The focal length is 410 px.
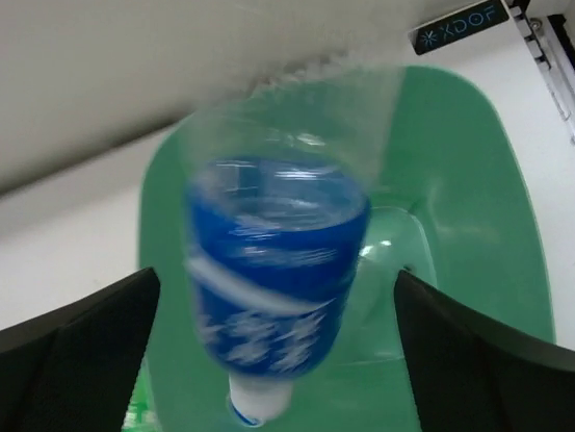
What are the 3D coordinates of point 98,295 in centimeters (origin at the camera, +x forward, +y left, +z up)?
(11.7, 5.5, -2.3)

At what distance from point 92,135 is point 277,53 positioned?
25.4cm

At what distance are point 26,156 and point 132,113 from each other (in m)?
0.149

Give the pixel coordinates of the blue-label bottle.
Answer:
[277, 258]

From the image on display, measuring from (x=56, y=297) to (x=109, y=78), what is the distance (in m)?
0.304

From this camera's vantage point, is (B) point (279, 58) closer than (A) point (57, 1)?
No

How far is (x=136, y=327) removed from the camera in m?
0.131

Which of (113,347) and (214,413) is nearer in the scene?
(113,347)

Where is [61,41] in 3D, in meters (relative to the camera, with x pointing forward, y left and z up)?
(0.364, 0.199, 0.154)

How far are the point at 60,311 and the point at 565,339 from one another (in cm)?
45.8

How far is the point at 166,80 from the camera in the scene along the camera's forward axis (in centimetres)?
46.2

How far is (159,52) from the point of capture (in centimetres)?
41.5

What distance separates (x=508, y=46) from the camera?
1.542ft

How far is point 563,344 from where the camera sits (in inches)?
15.62

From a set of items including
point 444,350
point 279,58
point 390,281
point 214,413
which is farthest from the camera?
point 279,58

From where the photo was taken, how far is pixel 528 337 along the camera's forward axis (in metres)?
0.088

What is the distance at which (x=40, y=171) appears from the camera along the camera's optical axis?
557 mm

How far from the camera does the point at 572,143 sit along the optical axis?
43.4 cm
